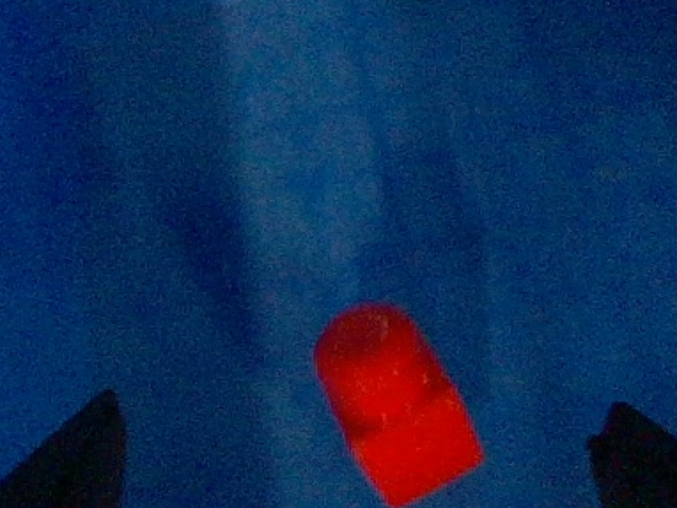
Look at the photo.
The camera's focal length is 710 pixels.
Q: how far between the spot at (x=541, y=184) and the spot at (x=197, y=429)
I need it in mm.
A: 146
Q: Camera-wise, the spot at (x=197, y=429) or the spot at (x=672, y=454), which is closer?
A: spot at (x=672, y=454)
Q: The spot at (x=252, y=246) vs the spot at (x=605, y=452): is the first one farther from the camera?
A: Yes
